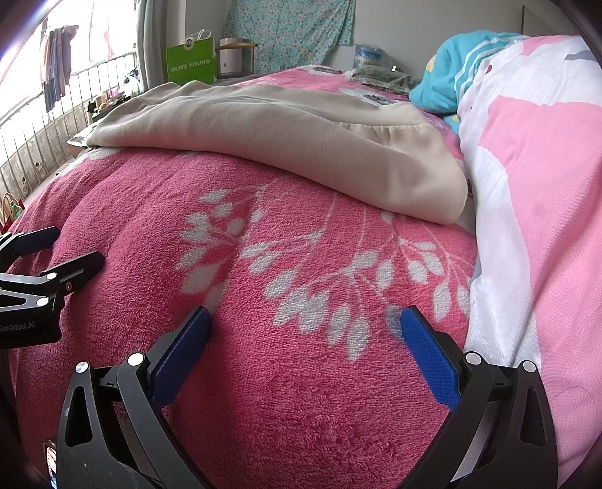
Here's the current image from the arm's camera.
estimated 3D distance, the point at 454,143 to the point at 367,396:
0.447 meters
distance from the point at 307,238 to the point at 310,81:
0.645 meters
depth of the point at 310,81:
0.566 meters
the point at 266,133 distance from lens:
0.160 meters
